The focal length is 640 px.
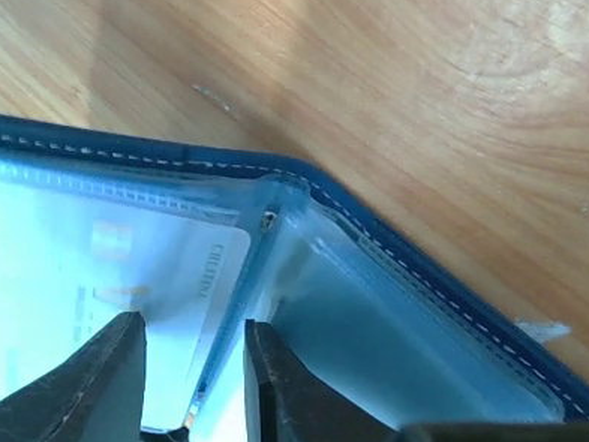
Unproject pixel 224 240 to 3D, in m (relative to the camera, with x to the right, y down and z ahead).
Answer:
(-0.015, 0.004, 0.133)

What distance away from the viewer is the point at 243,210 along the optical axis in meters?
0.130

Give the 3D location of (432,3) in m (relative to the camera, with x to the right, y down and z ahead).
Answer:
(0.021, -0.034, 0.106)

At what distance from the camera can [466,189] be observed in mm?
114

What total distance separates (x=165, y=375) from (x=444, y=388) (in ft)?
0.233

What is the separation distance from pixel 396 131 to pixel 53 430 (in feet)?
0.251

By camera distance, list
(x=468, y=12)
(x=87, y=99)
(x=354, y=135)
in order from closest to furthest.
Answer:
(x=468, y=12), (x=354, y=135), (x=87, y=99)

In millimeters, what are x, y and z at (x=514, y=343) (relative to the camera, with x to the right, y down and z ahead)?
(37, 21, 115)

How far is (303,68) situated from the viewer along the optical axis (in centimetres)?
12.8

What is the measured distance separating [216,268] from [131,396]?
0.105 ft

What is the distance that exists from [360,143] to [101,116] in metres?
0.088

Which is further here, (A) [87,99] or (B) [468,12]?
(A) [87,99]

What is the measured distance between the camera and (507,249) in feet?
0.370

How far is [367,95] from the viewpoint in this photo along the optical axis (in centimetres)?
12.0

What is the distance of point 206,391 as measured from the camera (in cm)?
16.5

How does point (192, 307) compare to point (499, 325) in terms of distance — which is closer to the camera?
point (499, 325)

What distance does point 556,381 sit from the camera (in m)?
0.112

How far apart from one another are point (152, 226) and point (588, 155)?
0.259 feet

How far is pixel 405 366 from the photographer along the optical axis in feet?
0.406

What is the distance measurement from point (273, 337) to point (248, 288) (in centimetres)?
1.8

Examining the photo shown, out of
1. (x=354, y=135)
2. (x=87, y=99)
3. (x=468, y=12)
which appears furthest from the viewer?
(x=87, y=99)

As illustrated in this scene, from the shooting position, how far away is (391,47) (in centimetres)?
11.4

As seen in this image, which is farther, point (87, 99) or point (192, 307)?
point (87, 99)
